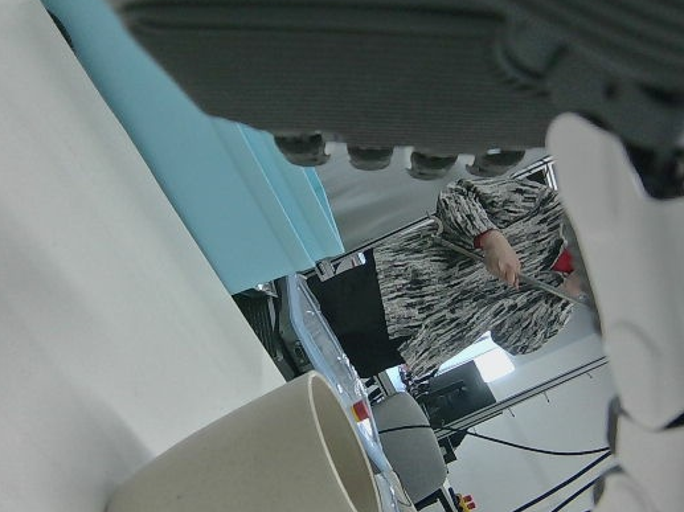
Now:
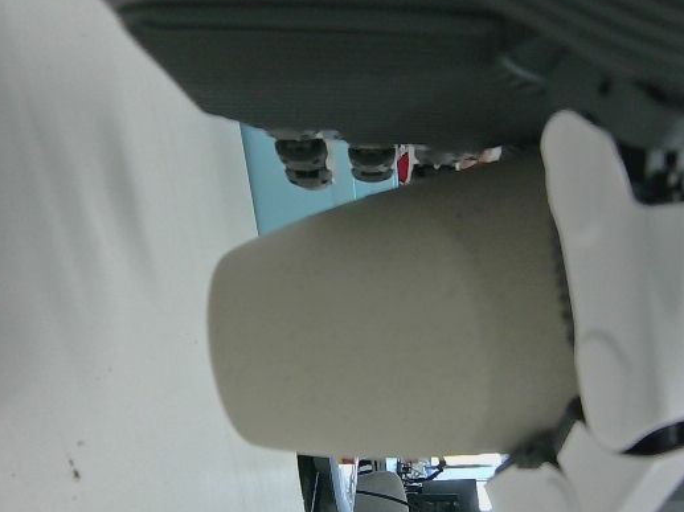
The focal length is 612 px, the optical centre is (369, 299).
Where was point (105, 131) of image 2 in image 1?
[104, 307]
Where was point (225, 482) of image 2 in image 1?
hidden
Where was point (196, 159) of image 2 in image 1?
[161, 266]
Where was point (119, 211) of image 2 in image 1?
[139, 358]
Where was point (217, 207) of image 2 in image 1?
[190, 291]
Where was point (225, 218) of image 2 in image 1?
[199, 294]
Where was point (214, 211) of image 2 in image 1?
[190, 295]
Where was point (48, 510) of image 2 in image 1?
out of view
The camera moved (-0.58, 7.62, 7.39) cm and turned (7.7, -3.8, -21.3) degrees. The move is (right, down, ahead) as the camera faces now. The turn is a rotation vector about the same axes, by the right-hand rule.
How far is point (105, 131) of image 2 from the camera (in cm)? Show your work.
In image 1: (104, 307)
Lens distortion: small
Corrected for the turn = (104, 307) rotated by (-7.7, 3.8, 21.3) degrees = (150, 299)
Shift in y = 299 - 131 = 168 px
Pixels from centre = 299 - 299 = 0 px
Depth = (focal length * move down - pixels from centre * move ahead) / shift = (612 * 7.62 - 0 * 7.39) / 168 = (4663.44 - 0) / 168 = 4663.44 / 168 = 27.8 cm
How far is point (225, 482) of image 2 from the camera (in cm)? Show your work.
In image 1: hidden, so can't triangulate
Depth by eye ≈ 40.5 cm
